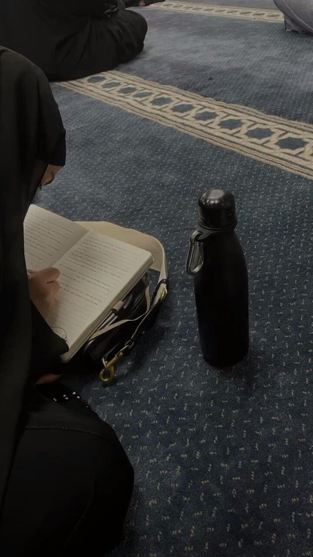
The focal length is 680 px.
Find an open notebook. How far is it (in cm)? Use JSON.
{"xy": [81, 272], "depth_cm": 110.7}
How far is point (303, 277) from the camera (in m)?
1.177
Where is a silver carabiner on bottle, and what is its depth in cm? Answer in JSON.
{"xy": [192, 253], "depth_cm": 91.7}
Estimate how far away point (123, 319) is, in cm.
106.5
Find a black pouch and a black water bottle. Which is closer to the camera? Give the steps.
Black pouch: at (123, 332), depth ~ 107.8 cm
Black water bottle: at (220, 280), depth ~ 91.4 cm
Comparison: 91.4 < 107.8
Answer: black water bottle
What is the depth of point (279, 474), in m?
0.918
